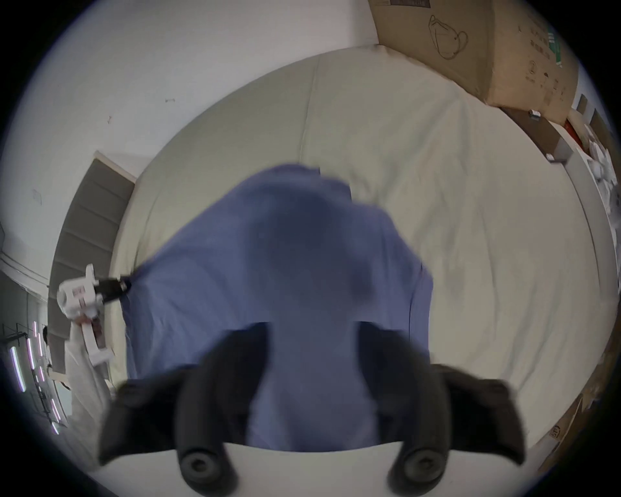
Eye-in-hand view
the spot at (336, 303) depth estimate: 170 mm
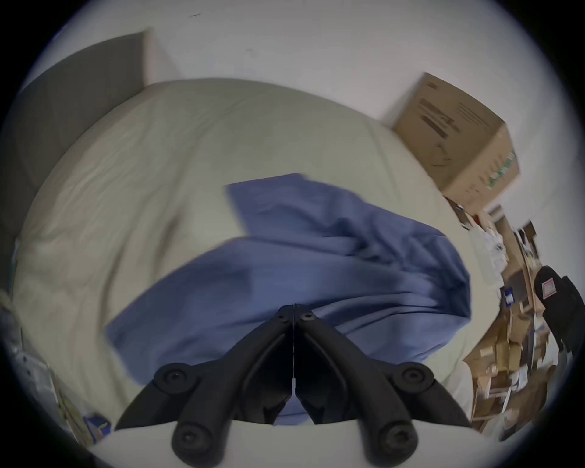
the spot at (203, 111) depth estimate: 334 mm
